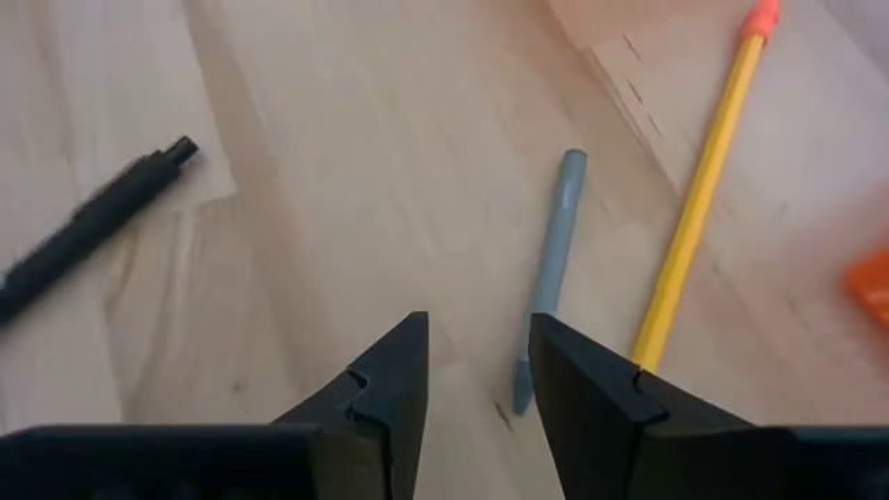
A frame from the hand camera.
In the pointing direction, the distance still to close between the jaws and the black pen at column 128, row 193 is 0.042 meters.
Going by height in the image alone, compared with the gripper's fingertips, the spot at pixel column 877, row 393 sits lower.
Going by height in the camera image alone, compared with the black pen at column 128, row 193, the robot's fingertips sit lower.
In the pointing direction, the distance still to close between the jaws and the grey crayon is 0.059 meters.
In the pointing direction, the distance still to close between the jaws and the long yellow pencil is 0.034 meters.
